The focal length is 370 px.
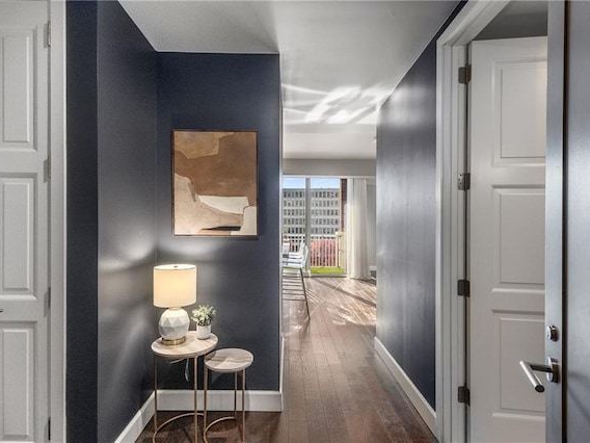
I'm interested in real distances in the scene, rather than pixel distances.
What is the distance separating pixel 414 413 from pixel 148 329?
1.94m

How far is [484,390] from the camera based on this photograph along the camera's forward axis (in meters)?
2.05

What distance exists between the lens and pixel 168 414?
2547mm

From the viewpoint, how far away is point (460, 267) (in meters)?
2.16

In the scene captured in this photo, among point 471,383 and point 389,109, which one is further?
point 389,109

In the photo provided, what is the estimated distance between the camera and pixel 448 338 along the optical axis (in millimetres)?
2189

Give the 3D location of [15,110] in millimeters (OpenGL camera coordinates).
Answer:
(-1385, 547, -1813)

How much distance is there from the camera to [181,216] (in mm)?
2623

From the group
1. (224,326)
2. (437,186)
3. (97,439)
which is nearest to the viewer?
(97,439)

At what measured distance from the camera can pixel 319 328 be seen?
466 centimetres

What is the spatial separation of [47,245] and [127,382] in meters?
0.93

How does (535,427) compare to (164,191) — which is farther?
(164,191)

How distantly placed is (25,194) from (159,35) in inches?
52.8

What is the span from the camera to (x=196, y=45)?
2563 millimetres

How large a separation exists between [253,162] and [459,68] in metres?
1.44

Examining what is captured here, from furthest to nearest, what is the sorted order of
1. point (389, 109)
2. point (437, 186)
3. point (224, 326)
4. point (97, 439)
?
point (389, 109) > point (224, 326) > point (437, 186) > point (97, 439)

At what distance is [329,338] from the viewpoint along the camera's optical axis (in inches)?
167

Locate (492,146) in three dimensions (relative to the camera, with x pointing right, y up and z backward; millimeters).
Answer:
(1109, 422, -2055)

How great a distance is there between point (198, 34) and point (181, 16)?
0.72 ft

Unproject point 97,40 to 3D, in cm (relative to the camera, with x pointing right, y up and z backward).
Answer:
(-99, 91, -183)

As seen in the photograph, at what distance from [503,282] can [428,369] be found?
809 millimetres

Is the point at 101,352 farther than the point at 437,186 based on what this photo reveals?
No

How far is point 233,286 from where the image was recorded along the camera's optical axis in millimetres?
2664
